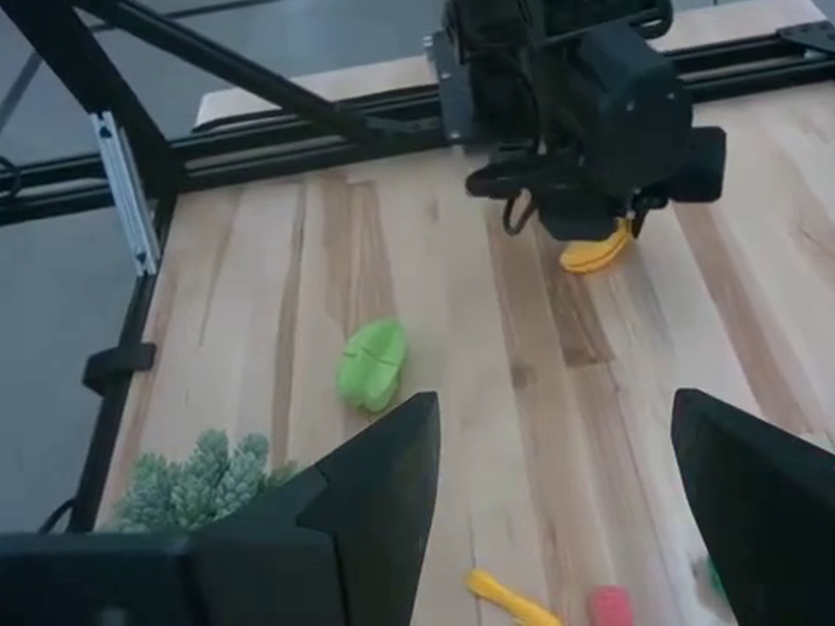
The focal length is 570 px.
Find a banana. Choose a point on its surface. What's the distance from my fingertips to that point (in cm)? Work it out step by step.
Where the fingertips would meet: pixel (560, 411), depth: about 10.9 cm
Banana: pixel (599, 255), depth: about 49.5 cm
Forward = object depth - fingertip depth = 49.5 - 10.9 = 38.6 cm
Right of the fingertips: about 7.1 cm
Down from the fingertips: about -7.0 cm
Total distance = sqrt(forward^2 + right^2 + down^2) = sqrt(38.6^2 + 7.1^2 + (-7.0)^2) = 39.9 cm
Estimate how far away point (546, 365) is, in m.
0.45
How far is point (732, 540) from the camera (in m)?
0.08
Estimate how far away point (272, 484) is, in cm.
30.4
